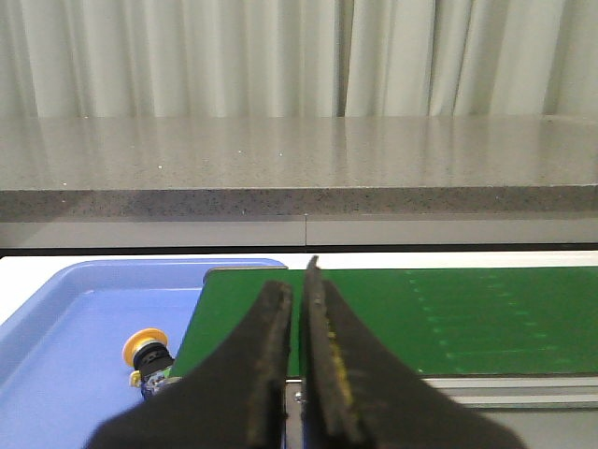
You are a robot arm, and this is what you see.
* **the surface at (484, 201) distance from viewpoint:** 0.61 m
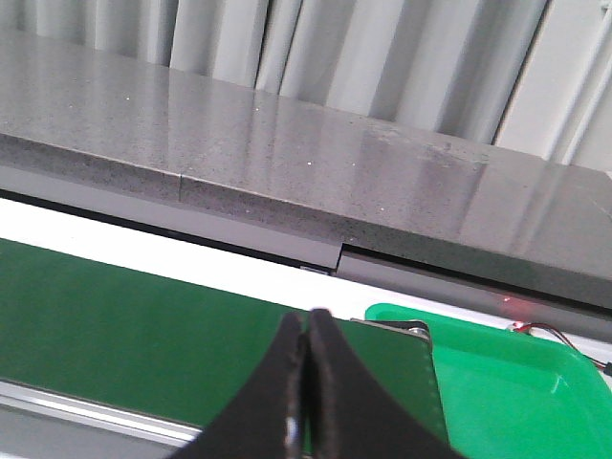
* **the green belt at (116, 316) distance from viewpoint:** 0.38 m
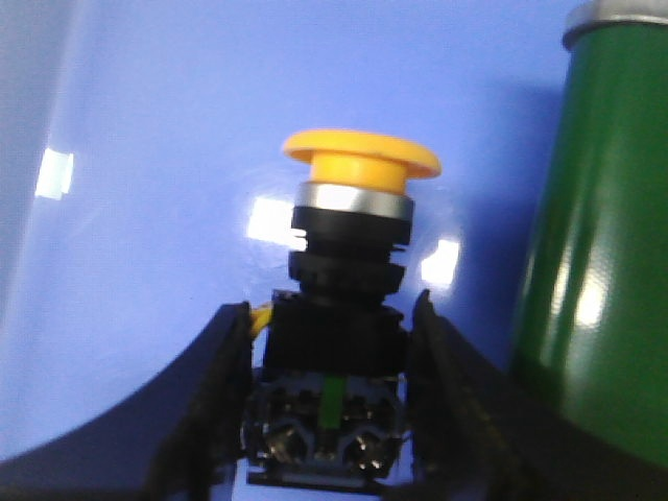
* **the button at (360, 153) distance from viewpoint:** 0.12 m
